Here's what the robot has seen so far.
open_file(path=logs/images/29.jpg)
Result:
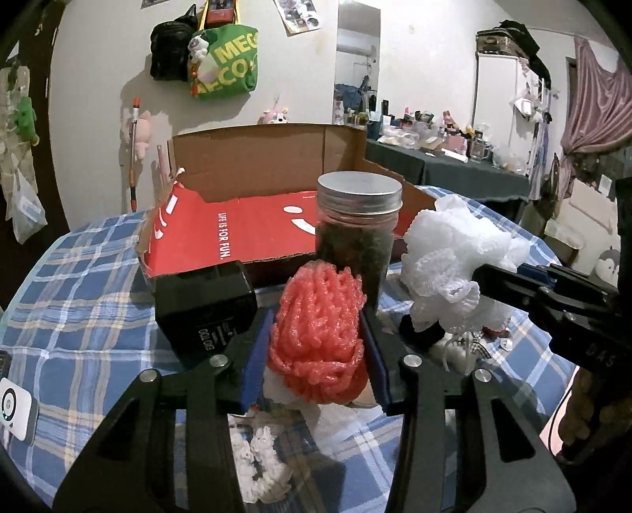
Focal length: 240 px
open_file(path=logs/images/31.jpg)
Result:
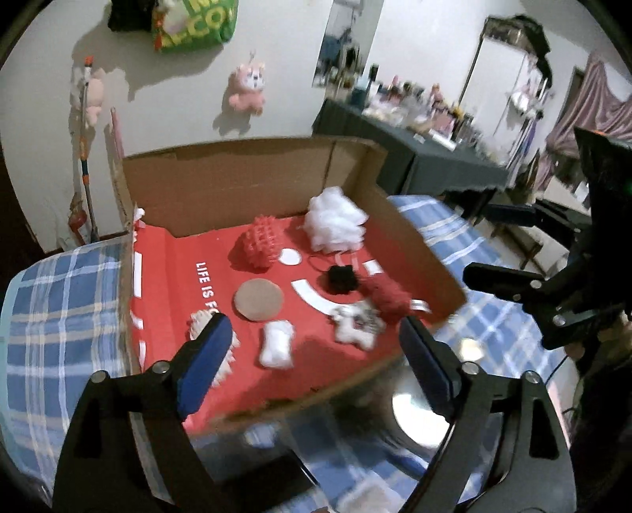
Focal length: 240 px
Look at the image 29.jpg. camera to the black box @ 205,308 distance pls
13.6 centimeters.

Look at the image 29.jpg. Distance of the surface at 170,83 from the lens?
84.7 centimeters.

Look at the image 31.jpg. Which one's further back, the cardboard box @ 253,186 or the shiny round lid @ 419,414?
The cardboard box.

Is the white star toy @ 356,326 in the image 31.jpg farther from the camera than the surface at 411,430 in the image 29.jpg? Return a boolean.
True

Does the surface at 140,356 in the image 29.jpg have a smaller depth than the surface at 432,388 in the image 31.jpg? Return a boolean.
False

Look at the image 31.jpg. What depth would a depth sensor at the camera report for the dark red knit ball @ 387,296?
28.7 centimeters.

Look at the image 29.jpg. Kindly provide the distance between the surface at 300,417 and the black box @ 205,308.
9.6 centimeters.

